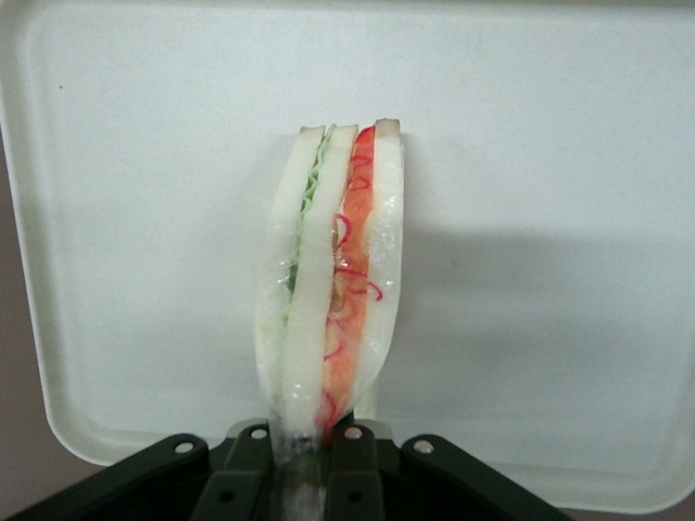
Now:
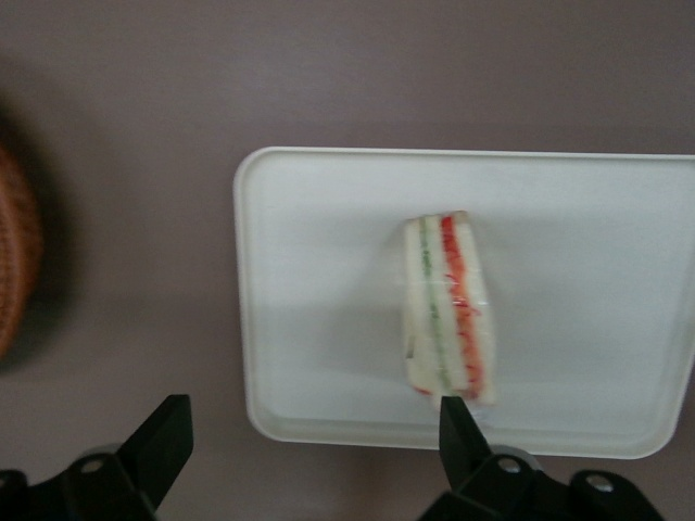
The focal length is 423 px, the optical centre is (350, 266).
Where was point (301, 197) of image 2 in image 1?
[106, 72]
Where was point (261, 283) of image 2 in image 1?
[57, 217]
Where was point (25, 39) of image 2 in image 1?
out of view
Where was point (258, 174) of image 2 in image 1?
[33, 30]
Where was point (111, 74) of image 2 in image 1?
out of view
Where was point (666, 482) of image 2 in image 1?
out of view
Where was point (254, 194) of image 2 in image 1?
[31, 66]
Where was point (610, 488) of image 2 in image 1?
on the gripper
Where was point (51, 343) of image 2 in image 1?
out of view
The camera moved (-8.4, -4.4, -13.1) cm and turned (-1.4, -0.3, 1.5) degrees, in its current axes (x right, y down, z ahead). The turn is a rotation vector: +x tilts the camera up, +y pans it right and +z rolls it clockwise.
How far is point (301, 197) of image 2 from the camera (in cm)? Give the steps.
Same point in image 1: (106, 72)
Lens distortion: small
Without the rotation = (106, 72) rotated by (1.4, 0.3, -1.5) degrees = (101, 66)
Parallax in x = 101 - 301 = -200 px
Pixels from centre = 101 - 350 = -249 px
Depth = (focal length * move right - pixels from centre * move ahead) / parallax = (423 * (-8.4) - (-249) * (-13.1)) / (-200) = (-3553.2 - 3261.9) / (-200) = -6815.1 / (-200) = 34.1 cm
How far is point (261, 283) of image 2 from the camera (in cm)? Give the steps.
Same point in image 1: (57, 217)
Lens distortion: small
Without the rotation = (57, 217) rotated by (1.4, 0.3, -1.5) degrees = (58, 214)
Parallax in x = 58 - 261 = -203 px
Pixels from centre = 58 - 350 = -292 px
Depth = (focal length * move right - pixels from centre * move ahead) / parallax = (423 * (-8.4) - (-292) * (-13.1)) / (-203) = (-3553.2 - 3825.2) / (-203) = -7378.4 / (-203) = 36.3 cm
